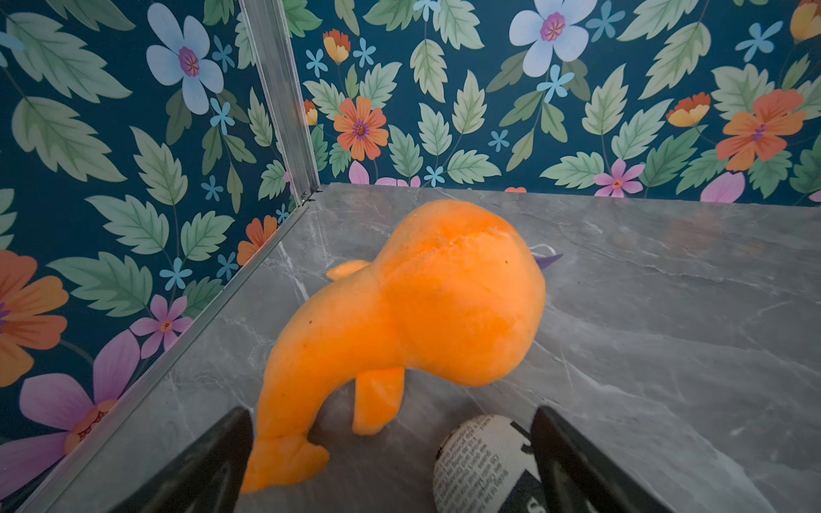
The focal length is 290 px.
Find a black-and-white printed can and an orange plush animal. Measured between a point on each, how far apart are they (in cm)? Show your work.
Black-and-white printed can: pixel (479, 461), depth ≈ 14.3 cm
Orange plush animal: pixel (422, 311), depth ≈ 16.7 cm
Gap in the image plane ≈ 7.2 cm
Depth gap = 16.7 − 14.3 = 2.4 cm
Total distance = √(gap in the image plane² + depth gap²) = √(7.2² + 2.4²) = 7.6 cm
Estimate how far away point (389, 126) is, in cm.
44.1
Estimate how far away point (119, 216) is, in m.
0.259
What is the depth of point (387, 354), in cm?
17.6
